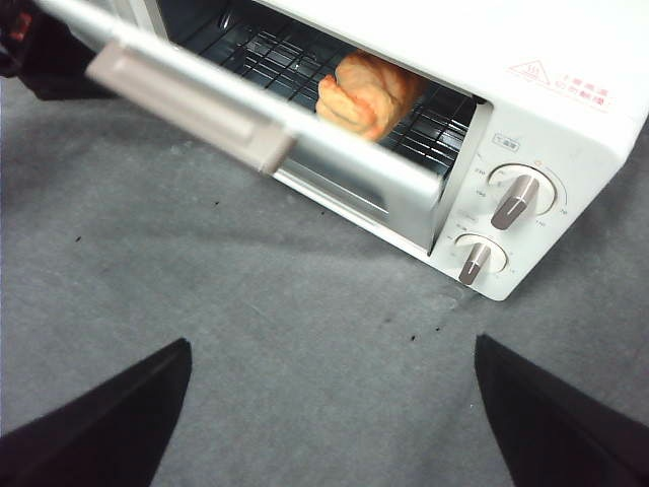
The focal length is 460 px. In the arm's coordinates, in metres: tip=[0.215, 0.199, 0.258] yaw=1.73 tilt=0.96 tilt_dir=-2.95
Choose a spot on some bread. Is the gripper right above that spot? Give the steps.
Bread: at (370, 93)
Going straight down, the gripper lands at: (345, 472)
Gap right in the picture ≈ 0.020 m
Gap up in the picture ≈ 0.207 m
Picture right, in the arm's axes = (cos(yaw), sin(yaw)) = (cos(1.73), sin(1.73)) = (-0.159, 0.987)
Picture up, in the arm's axes = (-sin(yaw), cos(yaw)) = (-0.987, -0.159)
Move = gap right × picture right + gap up × picture up = 0.020 × (-0.159, 0.987) + 0.207 × (-0.987, -0.159) = (-0.207, -0.013) m
Target = tip + move = (0.215, 0.199) + (-0.207, -0.013) = (0.008, 0.186) m
Distance to move = √((-0.207)² + (-0.013)²) = 0.207 m
Lined up (within 0.02 m)? 0.207 ≥ 0.02, so no
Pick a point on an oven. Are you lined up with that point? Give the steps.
Oven: at (521, 126)
Going straight down, the gripper lands at: (345, 472)
Gap right in the picture ≈ 0.087 m
Gap up in the picture ≈ 0.124 m
Picture right, in the arm's axes = (cos(yaw), sin(yaw)) = (cos(1.73), sin(1.73)) = (-0.159, 0.987)
Picture up, in the arm's axes = (-sin(yaw), cos(yaw)) = (-0.987, -0.159)
Move = gap right × picture right + gap up × picture up = 0.087 × (-0.159, 0.987) + 0.124 × (-0.987, -0.159) = (-0.136, 0.066) m
Target = tip + move = (0.215, 0.199) + (-0.136, 0.066) = (0.079, 0.265) m
Distance to move = √((-0.136)² + 0.066²) = 0.151 m
Lined up (within 0.02 m)? 0.151 ≥ 0.02, so no
